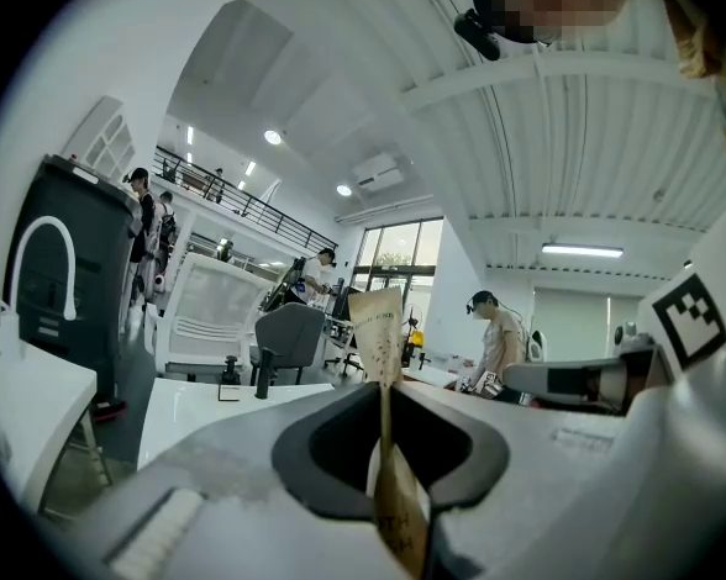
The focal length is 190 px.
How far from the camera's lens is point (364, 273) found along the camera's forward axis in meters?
6.290

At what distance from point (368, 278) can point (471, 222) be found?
4090 millimetres

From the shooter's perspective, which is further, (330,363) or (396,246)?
(396,246)

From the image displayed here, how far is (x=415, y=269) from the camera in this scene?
4.997 m

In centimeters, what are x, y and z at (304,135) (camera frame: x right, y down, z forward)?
(-179.5, -450.1, 441.0)

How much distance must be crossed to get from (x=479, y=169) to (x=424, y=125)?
0.752 meters

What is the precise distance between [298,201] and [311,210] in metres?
0.586

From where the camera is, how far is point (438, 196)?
1784 mm

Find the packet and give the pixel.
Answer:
(380, 338)

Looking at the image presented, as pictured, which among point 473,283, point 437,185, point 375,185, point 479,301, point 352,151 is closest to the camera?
point 479,301

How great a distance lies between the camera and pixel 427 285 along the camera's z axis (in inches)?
182.75

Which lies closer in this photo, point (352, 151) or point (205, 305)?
point (205, 305)

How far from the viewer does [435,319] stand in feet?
13.218

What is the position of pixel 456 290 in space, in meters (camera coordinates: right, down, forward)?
(2.086, 0.020, 3.873)

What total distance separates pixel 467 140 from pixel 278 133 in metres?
5.662

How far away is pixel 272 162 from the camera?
4.872m

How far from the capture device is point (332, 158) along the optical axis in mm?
5054

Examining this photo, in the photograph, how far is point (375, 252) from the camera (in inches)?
247.34
